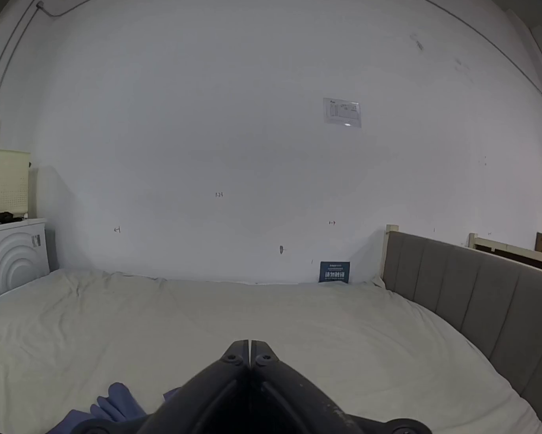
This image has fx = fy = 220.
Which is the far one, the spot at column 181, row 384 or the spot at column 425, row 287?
the spot at column 425, row 287

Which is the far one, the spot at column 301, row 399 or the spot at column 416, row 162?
the spot at column 416, row 162

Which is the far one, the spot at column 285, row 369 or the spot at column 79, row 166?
the spot at column 79, row 166

